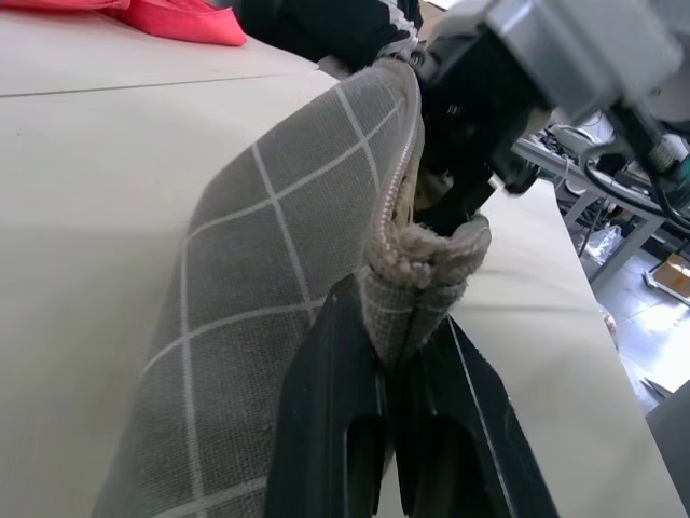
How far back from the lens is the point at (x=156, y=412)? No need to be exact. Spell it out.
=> ninety-three millimetres
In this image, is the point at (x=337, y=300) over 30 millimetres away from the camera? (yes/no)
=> yes
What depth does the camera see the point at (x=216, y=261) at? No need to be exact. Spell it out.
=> one hundred twenty-three millimetres
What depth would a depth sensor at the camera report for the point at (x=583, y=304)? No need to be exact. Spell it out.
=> three hundred thirty-four millimetres
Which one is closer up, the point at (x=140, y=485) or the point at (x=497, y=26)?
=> the point at (x=140, y=485)
